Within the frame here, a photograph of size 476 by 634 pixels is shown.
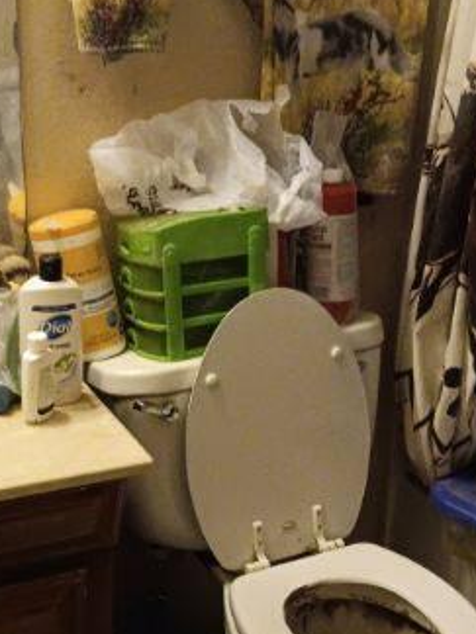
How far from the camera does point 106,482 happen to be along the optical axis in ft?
4.55

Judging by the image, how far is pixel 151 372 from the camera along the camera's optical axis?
1615 mm

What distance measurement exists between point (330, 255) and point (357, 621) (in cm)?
61

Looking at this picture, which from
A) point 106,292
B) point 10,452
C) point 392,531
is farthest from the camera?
point 392,531

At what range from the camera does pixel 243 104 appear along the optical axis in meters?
1.75

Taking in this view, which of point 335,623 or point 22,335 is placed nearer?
point 22,335

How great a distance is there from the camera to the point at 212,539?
1.67 m

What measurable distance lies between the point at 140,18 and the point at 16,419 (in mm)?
617

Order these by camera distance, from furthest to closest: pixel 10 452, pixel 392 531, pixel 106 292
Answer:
pixel 392 531, pixel 106 292, pixel 10 452

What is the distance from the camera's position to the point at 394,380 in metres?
2.08

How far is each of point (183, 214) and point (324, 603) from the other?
678mm

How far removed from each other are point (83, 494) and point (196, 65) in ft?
2.47

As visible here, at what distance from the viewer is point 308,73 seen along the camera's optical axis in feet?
5.88

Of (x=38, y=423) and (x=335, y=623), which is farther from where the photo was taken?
(x=335, y=623)

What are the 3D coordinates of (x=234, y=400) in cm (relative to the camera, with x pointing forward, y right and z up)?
(167, -1, -13)

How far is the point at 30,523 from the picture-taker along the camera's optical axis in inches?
53.6

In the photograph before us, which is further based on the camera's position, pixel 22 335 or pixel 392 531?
pixel 392 531

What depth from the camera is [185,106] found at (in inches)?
69.2

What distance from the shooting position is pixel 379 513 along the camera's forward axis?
2225mm

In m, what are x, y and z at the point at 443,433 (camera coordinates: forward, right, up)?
(1.86, 0.36, -0.21)

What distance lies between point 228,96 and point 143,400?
1.76ft

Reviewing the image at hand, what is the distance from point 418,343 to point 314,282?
0.74ft

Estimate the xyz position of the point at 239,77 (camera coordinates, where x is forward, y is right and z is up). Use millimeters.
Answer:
(1807, 3, 385)
